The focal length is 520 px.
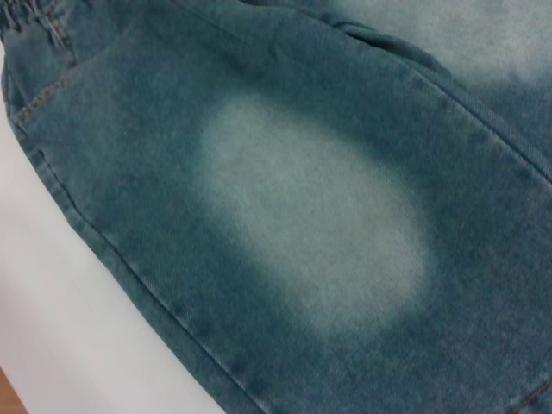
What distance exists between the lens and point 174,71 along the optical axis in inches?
14.95

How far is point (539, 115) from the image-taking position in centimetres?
28.7

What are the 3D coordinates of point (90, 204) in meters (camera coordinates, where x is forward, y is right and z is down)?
(0.362, -0.132, -0.003)

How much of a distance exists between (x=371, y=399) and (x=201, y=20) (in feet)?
0.916

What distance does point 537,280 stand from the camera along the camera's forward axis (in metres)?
0.259

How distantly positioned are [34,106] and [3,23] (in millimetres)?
85

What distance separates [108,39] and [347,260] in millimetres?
261

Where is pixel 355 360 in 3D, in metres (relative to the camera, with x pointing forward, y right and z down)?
(0.272, 0.038, 0.079)

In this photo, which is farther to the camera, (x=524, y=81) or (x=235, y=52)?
(x=235, y=52)

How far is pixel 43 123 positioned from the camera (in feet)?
1.310

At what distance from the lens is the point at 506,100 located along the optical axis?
0.296 meters

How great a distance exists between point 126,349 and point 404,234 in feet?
0.585

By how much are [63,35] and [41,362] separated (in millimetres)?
251

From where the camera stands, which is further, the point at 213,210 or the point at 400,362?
the point at 213,210

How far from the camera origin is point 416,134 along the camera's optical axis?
301mm

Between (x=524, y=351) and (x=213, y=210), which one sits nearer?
(x=524, y=351)

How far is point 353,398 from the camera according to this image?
10.46 inches

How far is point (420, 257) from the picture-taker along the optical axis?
0.281 m

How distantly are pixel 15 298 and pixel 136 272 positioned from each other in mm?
94

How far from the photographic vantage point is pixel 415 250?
28.4cm

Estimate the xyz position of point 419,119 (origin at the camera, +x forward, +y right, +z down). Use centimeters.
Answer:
(30.1, 7.9, -5.1)
